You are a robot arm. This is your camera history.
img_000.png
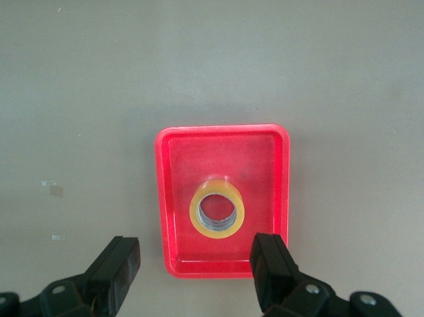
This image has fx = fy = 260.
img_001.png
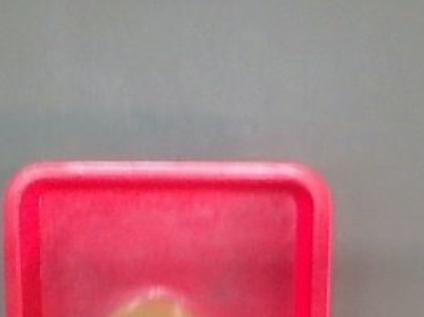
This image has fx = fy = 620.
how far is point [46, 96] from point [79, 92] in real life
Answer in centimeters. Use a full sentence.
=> The estimated distance from point [46, 96] to point [79, 92] is 2.7 cm.
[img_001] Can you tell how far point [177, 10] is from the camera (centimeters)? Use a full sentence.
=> The distance from the camera to point [177, 10] comes out to 53.0 cm.
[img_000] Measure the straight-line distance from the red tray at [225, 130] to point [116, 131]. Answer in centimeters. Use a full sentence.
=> Measured in 3D, the distance from the red tray at [225, 130] to point [116, 131] is 23.0 cm.
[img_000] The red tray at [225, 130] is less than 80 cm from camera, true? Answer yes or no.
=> yes
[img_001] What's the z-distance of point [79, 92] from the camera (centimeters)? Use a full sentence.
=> The camera is separated from point [79, 92] by 52.7 cm.
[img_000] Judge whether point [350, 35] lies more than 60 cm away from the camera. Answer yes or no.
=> no
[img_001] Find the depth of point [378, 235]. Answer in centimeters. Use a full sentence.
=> Point [378, 235] lies at roughly 52.6 cm from the camera.
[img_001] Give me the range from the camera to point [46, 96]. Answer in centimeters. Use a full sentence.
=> Point [46, 96] lies at roughly 52.6 cm from the camera.
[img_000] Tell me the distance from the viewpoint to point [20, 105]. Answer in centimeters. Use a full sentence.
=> The depth at point [20, 105] is 53.9 cm.
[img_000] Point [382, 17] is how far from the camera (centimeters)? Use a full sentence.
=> The distance from the camera to point [382, 17] comes out to 47.7 cm.
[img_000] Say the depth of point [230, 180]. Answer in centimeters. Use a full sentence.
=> Point [230, 180] appears at a camera distance of 54.8 cm.
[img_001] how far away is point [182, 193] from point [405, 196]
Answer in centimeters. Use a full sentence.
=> A string stretched from point [405, 196] to point [182, 193] would measure 18.9 cm.
